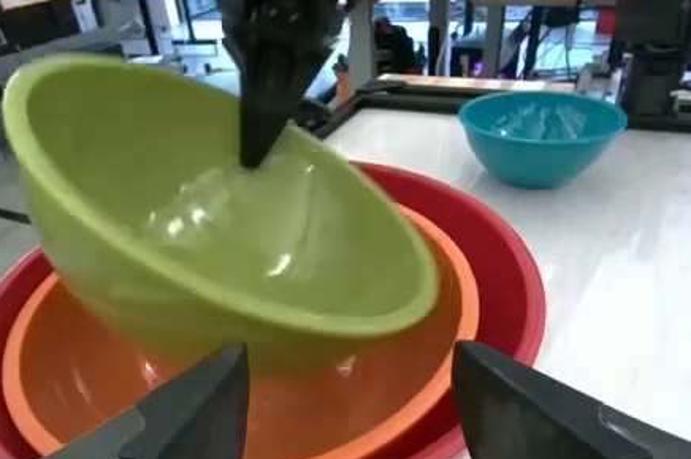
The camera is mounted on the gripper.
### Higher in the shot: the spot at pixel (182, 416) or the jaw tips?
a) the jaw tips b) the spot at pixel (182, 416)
a)

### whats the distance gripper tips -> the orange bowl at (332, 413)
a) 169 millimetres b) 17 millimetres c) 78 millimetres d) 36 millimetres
a)

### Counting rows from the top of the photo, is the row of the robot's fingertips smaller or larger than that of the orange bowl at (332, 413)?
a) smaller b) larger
a)

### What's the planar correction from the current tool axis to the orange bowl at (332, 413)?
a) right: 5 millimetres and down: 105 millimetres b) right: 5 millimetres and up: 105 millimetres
a)

